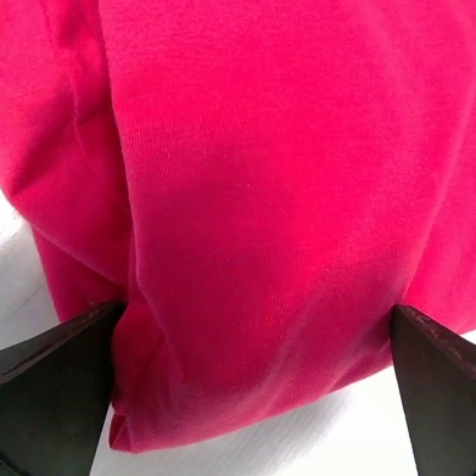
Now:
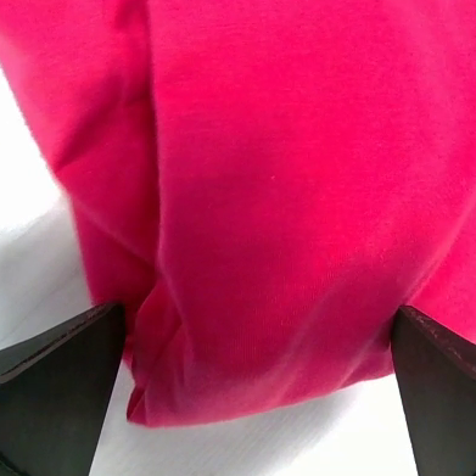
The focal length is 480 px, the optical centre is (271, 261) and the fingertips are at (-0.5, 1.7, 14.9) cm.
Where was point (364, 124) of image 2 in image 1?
[334, 125]
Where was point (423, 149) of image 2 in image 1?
[393, 144]
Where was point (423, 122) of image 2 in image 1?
[390, 118]
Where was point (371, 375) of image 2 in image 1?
[358, 377]
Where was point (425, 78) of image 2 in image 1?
[388, 75]
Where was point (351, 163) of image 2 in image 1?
[325, 164]
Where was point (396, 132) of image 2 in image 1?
[366, 130]
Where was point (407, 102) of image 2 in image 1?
[373, 100]
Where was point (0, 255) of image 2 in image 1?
out of view
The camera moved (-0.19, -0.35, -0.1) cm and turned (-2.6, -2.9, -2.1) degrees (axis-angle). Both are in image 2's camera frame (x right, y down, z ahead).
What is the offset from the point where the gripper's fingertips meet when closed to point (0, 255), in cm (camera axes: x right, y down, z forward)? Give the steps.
In image 1: out of view, so can't triangulate
Depth ~ 14.4 cm
Right of the camera = (x - centre x) * depth / focal length = (0 - 271) * 14.4 / 480 = -8.1 cm
Down from the camera = (y - centre y) * depth / focal length = (255 - 261) * 14.4 / 480 = -0.2 cm
Offset = (right, down, depth) - fingertips = (-8.1, -0.2, 14.4) - (-0.5, 1.7, 14.9) = (-7.6, -1.9, -0.5) cm
If I closed now, would that point be between the fingertips? no
